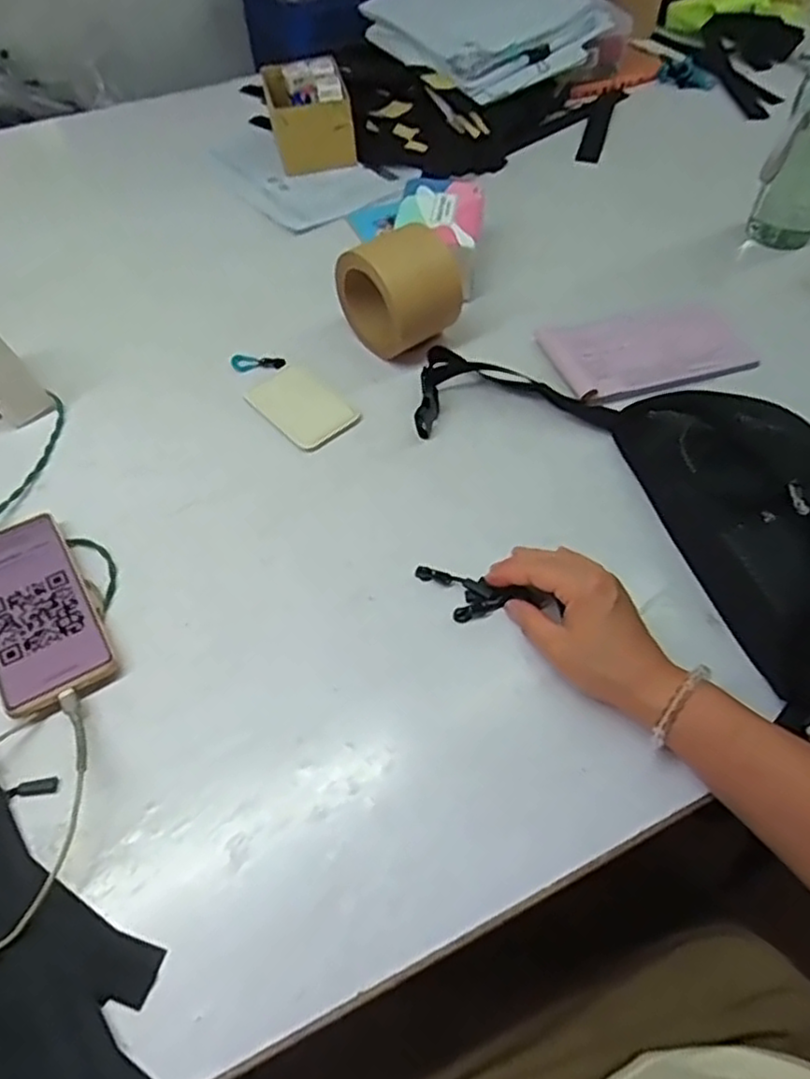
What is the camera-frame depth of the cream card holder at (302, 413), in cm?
66.0
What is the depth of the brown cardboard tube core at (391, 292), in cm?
68.1
